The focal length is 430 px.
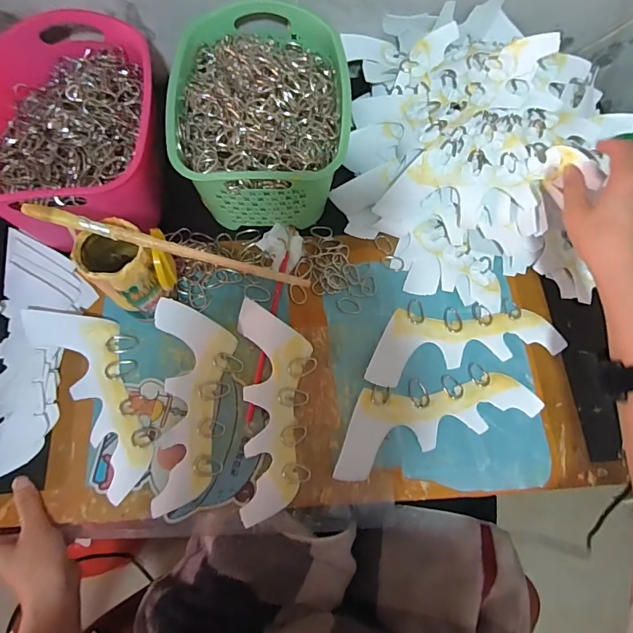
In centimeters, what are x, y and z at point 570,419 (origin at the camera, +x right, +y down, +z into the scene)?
(28.3, 11.5, 47.6)

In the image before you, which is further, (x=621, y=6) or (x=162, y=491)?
(x=621, y=6)

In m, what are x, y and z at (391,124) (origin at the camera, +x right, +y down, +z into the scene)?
(0.096, -0.245, 0.544)

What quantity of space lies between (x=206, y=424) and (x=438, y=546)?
307 mm

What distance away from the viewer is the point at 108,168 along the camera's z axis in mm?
481

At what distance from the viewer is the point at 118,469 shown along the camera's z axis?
0.437m

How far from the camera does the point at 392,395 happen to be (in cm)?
47.8

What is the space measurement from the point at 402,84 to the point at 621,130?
0.889 feet

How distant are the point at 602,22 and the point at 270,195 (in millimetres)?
559

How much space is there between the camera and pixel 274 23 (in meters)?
0.562

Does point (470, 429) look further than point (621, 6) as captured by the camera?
No

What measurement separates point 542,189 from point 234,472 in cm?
45.9

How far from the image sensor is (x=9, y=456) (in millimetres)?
442

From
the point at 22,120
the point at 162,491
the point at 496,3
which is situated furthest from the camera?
the point at 496,3

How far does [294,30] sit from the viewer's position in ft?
1.807

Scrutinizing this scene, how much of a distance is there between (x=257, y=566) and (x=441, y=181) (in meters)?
0.475

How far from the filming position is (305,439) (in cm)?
46.1

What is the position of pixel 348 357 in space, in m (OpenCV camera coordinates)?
(0.037, 0.047, 0.491)

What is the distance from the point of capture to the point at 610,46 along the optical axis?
2.143ft

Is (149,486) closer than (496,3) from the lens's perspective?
Yes

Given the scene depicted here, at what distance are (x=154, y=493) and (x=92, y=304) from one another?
235 mm

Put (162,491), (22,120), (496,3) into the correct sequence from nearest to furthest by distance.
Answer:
1. (162,491)
2. (22,120)
3. (496,3)

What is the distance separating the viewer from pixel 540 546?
1.186m
